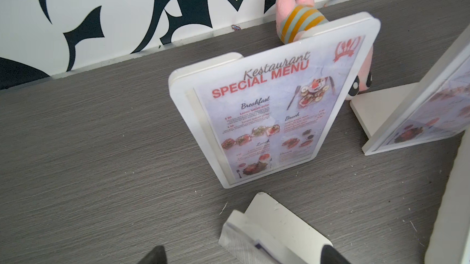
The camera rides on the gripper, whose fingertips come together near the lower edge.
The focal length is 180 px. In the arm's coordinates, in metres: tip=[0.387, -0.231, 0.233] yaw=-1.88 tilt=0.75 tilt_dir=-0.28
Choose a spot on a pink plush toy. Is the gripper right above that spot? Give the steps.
Pink plush toy: at (301, 20)
Spot straight below the gripper: (243, 225)
Offset right in the image ≈ 0.102 m
Offset up in the image ≈ 0.317 m
Image right, in the arm's axes = (cos(yaw), sin(yaw)) = (cos(-1.88), sin(-1.88)) = (-0.304, -0.953)
Image up, in the arm's axes = (-sin(yaw), cos(yaw)) = (0.953, -0.304)
Move = offset right * image right + offset up * image up = 0.102 * (-0.304, -0.953) + 0.317 * (0.953, -0.304) = (0.271, -0.194) m
New position = tip + move = (0.387, -0.231) + (0.271, -0.194) = (0.658, -0.425) m
Length of the move = sqrt(0.271^2 + (-0.194)^2) = 0.333 m
Lined up (within 0.02 m)? 0.333 >= 0.02, so no
